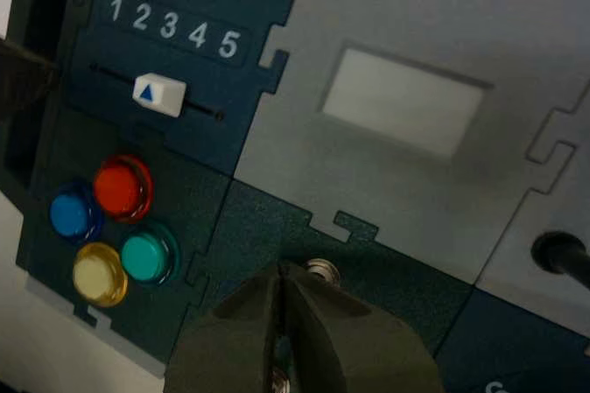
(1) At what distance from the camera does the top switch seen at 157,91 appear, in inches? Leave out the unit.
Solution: 5.8
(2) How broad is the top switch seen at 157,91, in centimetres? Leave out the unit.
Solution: 1.4
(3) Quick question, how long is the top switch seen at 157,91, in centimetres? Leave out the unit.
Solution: 2.0
